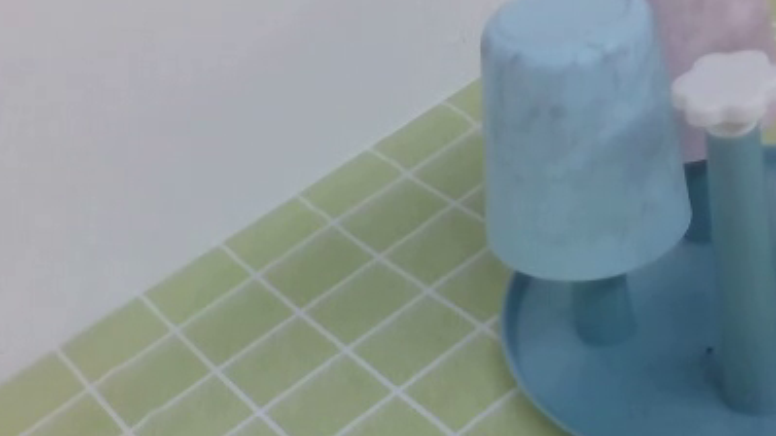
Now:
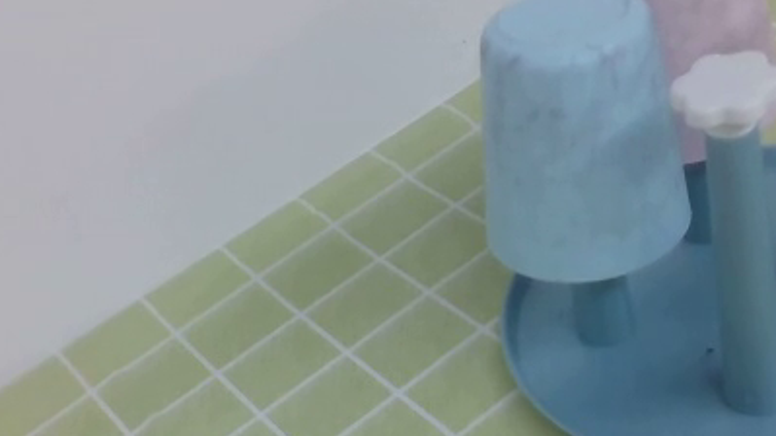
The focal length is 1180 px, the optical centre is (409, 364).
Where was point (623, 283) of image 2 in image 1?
[622, 281]
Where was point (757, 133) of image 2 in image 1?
[758, 132]
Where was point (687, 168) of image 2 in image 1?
[688, 167]
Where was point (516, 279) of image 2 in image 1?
[515, 277]
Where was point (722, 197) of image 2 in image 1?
[723, 196]
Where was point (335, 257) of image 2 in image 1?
[335, 255]
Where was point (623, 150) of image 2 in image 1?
[624, 149]
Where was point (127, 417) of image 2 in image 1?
[126, 413]
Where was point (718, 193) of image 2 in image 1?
[719, 192]
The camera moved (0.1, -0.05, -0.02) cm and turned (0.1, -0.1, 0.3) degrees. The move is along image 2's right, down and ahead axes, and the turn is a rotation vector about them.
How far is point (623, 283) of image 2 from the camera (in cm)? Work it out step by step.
Match in image 1: (622, 281)
Lens distortion: small
With the camera's turn undone = (622, 281) rotated by (-0.1, 0.1, -0.3) degrees = (624, 282)
Shift in x = 624 - 623 = 1 px, too small to triangulate
Estimated depth ≈ 50.9 cm
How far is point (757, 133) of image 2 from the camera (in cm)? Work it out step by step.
Match in image 1: (758, 132)
Lens distortion: small
With the camera's turn undone = (758, 132) rotated by (-0.1, 0.1, -0.3) degrees = (759, 132)
Shift in x = 759 - 757 = 2 px, too small to triangulate
Estimated depth ≈ 38.0 cm
